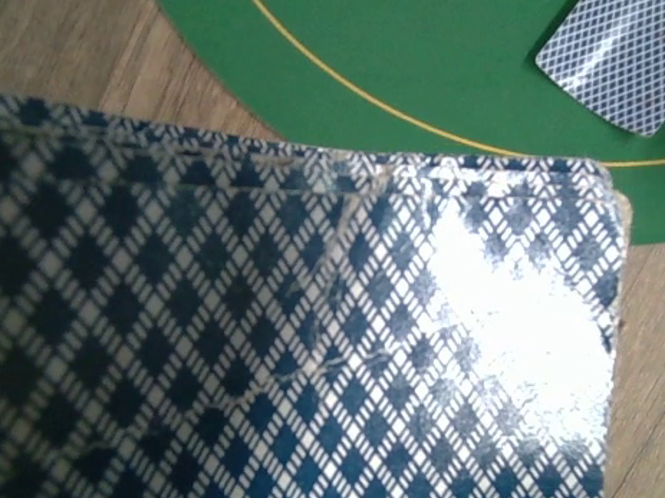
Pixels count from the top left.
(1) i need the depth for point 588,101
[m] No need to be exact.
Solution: About 0.24 meters from the camera.
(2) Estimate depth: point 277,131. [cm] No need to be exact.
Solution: Close to 26 centimeters.
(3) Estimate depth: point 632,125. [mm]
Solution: It's roughly 240 millimeters from the lens.
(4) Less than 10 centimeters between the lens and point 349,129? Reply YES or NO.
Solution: NO
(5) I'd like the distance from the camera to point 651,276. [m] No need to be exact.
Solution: The depth is 0.24 meters.
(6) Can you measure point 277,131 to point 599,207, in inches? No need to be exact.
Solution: It's about 9 inches.
